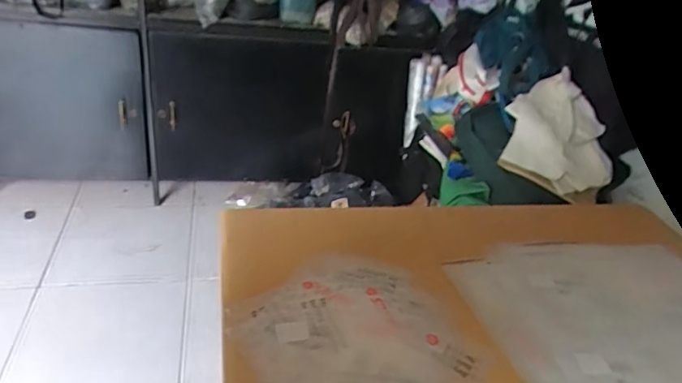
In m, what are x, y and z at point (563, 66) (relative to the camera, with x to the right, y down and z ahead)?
(0.563, -0.315, 1.303)

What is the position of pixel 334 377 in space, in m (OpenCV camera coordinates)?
(-0.006, 0.150, 0.415)

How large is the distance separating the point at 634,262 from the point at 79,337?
1.477m

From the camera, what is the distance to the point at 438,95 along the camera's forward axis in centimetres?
155.9

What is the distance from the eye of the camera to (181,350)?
1565mm

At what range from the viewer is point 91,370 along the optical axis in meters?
1.537

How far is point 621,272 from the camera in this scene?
57.7cm

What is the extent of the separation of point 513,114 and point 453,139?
0.599 ft

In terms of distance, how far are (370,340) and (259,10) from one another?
4.268ft

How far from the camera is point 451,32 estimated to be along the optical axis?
5.263 feet

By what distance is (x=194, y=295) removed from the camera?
5.092ft

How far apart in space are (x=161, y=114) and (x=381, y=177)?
77.5 cm

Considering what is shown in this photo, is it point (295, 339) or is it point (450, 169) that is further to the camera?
point (450, 169)

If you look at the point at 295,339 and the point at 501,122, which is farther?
the point at 501,122

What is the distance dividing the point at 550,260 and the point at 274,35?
127.0 centimetres

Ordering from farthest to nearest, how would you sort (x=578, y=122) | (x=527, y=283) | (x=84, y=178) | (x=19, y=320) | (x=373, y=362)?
(x=84, y=178) > (x=19, y=320) > (x=578, y=122) > (x=527, y=283) > (x=373, y=362)

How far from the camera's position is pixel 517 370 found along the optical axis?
0.449m

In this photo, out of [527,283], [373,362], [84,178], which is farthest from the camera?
[84,178]

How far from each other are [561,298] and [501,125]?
77.8 cm

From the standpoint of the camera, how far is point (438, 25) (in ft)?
5.493

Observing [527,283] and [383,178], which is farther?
[383,178]

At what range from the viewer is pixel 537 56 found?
4.378ft

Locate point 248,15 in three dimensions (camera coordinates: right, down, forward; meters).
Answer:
(-0.274, -0.523, 1.536)
